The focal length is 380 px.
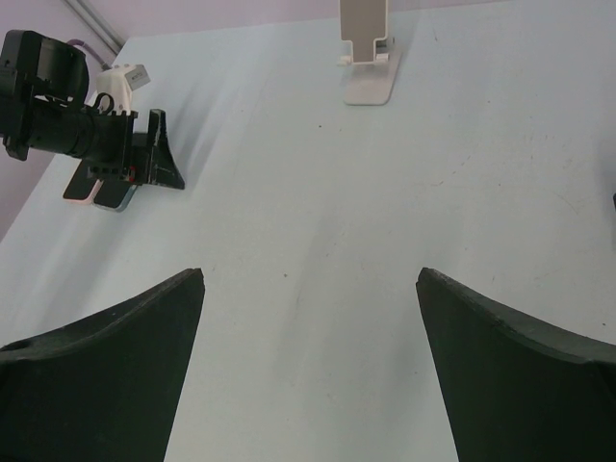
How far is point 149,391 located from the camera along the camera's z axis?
0.335 feet

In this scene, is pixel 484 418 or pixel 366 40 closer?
pixel 484 418

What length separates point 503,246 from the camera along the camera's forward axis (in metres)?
0.384

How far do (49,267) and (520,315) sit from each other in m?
0.701

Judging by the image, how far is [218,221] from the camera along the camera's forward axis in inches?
20.70

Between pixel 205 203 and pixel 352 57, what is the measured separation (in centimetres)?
28.7

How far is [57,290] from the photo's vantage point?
0.577 m

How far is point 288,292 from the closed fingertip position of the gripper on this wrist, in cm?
30.2

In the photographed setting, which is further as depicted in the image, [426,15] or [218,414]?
[426,15]

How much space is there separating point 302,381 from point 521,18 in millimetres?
539

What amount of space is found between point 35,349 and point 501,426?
0.099 metres

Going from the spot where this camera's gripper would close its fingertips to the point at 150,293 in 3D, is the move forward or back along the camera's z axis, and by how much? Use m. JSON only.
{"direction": "back", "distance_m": 0.035}

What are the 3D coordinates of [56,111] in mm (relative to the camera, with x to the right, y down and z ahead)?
(-292, -139, 424)

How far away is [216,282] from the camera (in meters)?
0.485

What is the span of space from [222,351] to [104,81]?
0.379m

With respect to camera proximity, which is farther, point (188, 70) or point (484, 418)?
point (188, 70)

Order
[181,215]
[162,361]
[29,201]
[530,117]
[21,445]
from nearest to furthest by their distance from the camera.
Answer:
[21,445] < [162,361] < [530,117] < [181,215] < [29,201]

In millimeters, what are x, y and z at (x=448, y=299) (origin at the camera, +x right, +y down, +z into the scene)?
(42, 21, 117)

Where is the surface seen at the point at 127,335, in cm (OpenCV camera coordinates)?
(-4.5, 2.5, 9.0)

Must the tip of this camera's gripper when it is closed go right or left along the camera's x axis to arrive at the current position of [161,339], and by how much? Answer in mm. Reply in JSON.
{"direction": "left", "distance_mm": 43}

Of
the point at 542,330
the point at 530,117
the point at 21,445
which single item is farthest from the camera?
the point at 530,117

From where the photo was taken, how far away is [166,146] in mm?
523

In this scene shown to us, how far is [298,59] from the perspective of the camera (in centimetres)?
61.3

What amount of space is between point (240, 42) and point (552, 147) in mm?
547

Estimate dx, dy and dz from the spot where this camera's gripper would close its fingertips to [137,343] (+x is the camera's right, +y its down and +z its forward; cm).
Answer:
(-4.3, 1.1, -5.4)

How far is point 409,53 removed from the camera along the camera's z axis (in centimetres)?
53.8

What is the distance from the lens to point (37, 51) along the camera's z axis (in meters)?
0.398
